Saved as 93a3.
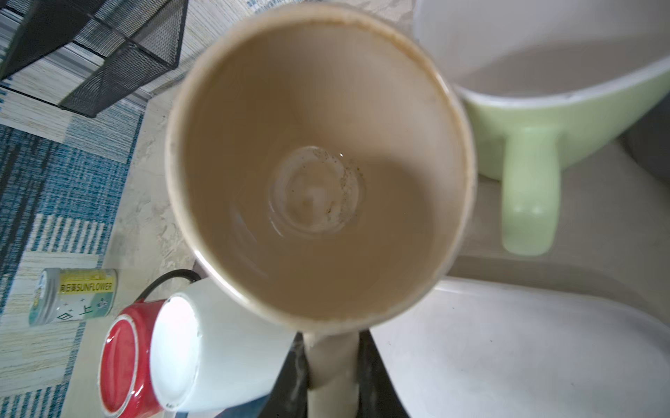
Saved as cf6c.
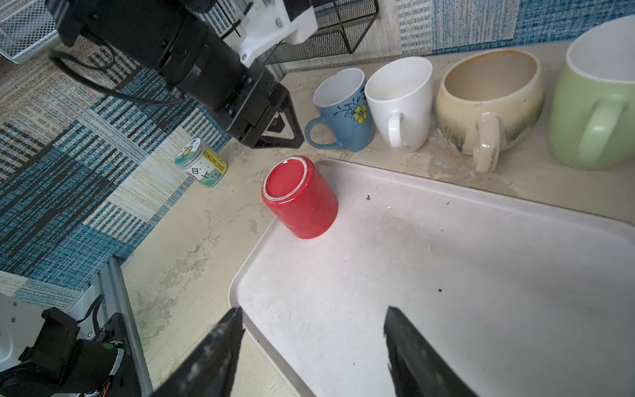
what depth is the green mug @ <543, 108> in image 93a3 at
Depth: 6.6 centimetres.
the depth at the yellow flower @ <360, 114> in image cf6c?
The camera is 33.4 centimetres from the yellow flower @ <360, 114> in image cf6c.
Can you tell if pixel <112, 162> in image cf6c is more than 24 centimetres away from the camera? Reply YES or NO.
YES
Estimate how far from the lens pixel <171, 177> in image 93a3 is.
Pixel <171, 177> in image 93a3 sits about 6.4 centimetres away.
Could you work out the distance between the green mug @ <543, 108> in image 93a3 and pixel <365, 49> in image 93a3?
5.3 centimetres or so.
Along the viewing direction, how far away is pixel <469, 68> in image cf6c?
Approximately 26.8 centimetres.
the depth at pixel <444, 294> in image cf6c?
The depth is 22.4 centimetres.
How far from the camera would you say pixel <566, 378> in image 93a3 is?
Depth: 11.8 centimetres.
